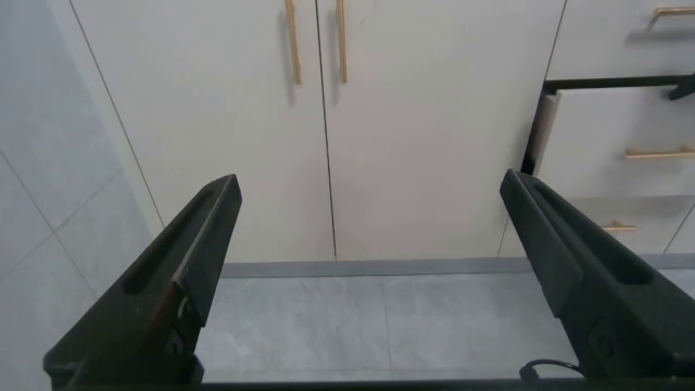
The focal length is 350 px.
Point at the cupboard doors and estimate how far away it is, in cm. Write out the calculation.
Location: (436, 109)
Endpoints: (327, 129), (528, 129)
Span in the image = 528 - 327 = 201 px
True span ≈ 39.7 cm
Depth = focal length * true span / span in the image = 350 * 39.7 / 201 = 69.1 cm
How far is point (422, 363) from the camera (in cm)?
79.5
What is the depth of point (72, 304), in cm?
59.7
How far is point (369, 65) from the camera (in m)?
0.61
